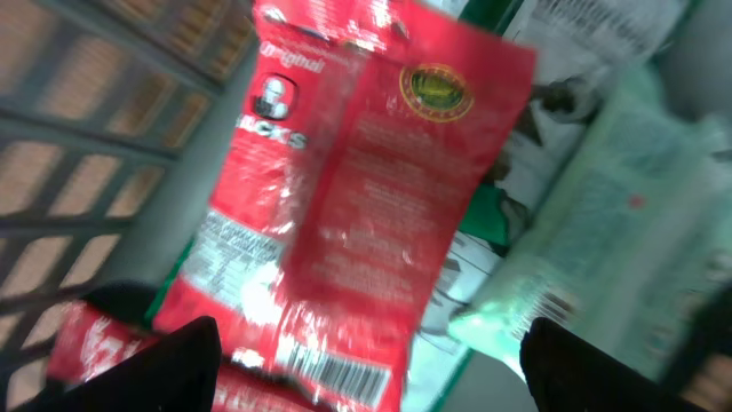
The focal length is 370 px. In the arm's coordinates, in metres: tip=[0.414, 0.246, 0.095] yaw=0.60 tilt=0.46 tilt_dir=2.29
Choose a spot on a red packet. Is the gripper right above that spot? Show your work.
Red packet: pixel (356, 195)
Going straight down, the gripper lands at: (372, 300)
Gap right in the image ≈ -0.006 m
Gap up in the image ≈ 0.038 m
Image right, in the arm's axes = (cos(yaw), sin(yaw)) = (cos(0.60), sin(0.60)) = (0.825, 0.565)
Image up, in the arm's axes = (-sin(yaw), cos(yaw)) = (-0.565, 0.825)
Move = gap right · image right + gap up · image up = -0.006 · (0.825, 0.565) + 0.038 · (-0.565, 0.825) = (-0.026, 0.028) m
Target = tip + move = (0.414, 0.246) + (-0.026, 0.028) = (0.388, 0.274) m
Distance to move = √((-0.026)² + 0.028²) = 0.038 m
Lined up (within 0.02 m)? 0.038 ≥ 0.02, so no
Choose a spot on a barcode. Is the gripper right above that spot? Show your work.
Barcode: pixel (333, 369)
Going straight down, the gripper lands at: (372, 300)
Gap right in the image ≈ -0.014 m
Gap up in the image ≈ -0.026 m
Image right, in the arm's axes = (cos(yaw), sin(yaw)) = (cos(0.60), sin(0.60)) = (0.825, 0.565)
Image up, in the arm's axes = (-sin(yaw), cos(yaw)) = (-0.565, 0.825)
Move = gap right · image right + gap up · image up = -0.014 · (0.825, 0.565) + (-0.026) · (-0.565, 0.825) = (0.003, -0.029) m
Target = tip + move = (0.414, 0.246) + (0.003, -0.029) = (0.417, 0.217) m
Distance to move = √(0.003² + (-0.029)²) = 0.029 m
Lined up (within 0.02 m)? 0.029 ≥ 0.02, so no
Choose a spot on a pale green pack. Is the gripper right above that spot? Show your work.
Pale green pack: pixel (618, 195)
Going straight down, the gripper lands at: (372, 300)
Gap right in the image ≈ 0.093 m
Gap up in the image ≈ 0.039 m
Image right, in the arm's axes = (cos(yaw), sin(yaw)) = (cos(0.60), sin(0.60)) = (0.825, 0.565)
Image up, in the arm's axes = (-sin(yaw), cos(yaw)) = (-0.565, 0.825)
Move = gap right · image right + gap up · image up = 0.093 · (0.825, 0.565) + 0.039 · (-0.565, 0.825) = (0.055, 0.085) m
Target = tip + move = (0.414, 0.246) + (0.055, 0.085) = (0.469, 0.331) m
Distance to move = √(0.055² + 0.085²) = 0.101 m
Lined up (within 0.02 m)? 0.101 ≥ 0.02, so no
